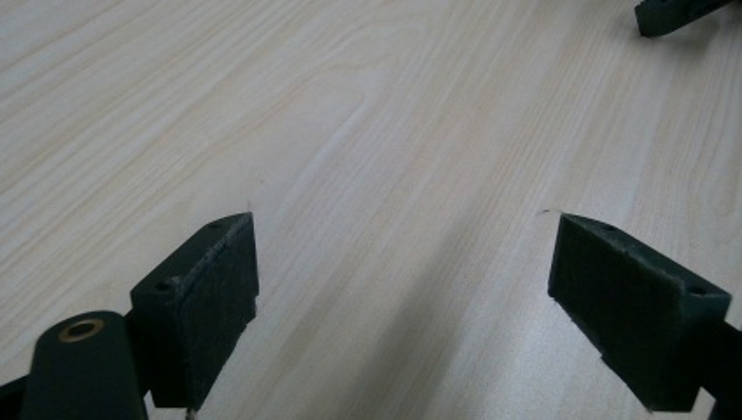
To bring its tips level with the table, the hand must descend 3 cm.
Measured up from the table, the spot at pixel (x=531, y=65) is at 0 cm.
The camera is 14 cm above the table.
